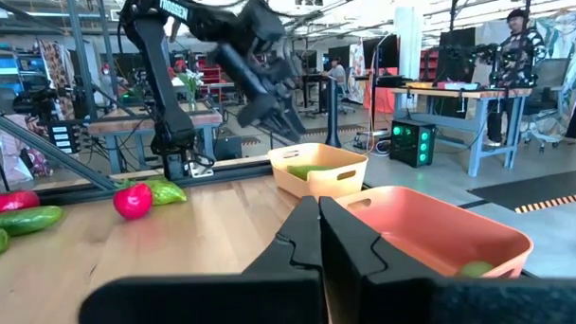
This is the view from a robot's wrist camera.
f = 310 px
whether the spot at (55, 25) is farther from the viewer than the spot at (248, 52)
Answer in JSON.
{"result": true}
whats closer to the camera the spot at (525, 191) or the spot at (424, 112)
Answer in JSON.
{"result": "spot at (525, 191)"}
How far from the camera would you say the spot at (201, 190) is? Measure in feet. Answer in JSON.
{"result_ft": 2.3}
Quick one: the spot at (345, 42) nearer the lens than the spot at (424, 247)? Answer in JSON.
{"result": false}
Find the real distance, not the image one, between the spot at (248, 52) and the spot at (525, 191). Measure in feet. Answer in JSON.
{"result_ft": 10.9}
Compute the norm of the vector from the spot at (201, 190) to the spot at (424, 247). Measure in feet. Answer in JSON.
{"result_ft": 1.6}
